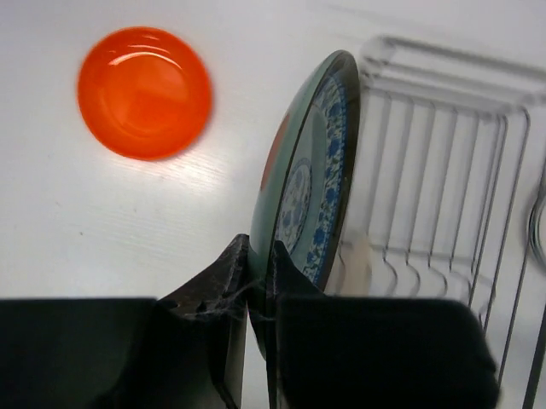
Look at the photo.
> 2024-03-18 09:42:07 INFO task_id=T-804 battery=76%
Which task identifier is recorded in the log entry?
The recorded task identifier is T-804.
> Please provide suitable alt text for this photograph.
A robotic gripper holds plates on edge beside a wire rack on a white surface.
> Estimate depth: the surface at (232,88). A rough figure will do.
0.40 metres
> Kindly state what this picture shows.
The picture shows a dark gripper holding plates upright, with an orange dish to the left and a metal wire rack to the right on a white surface.
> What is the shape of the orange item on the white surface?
The orange item is round.
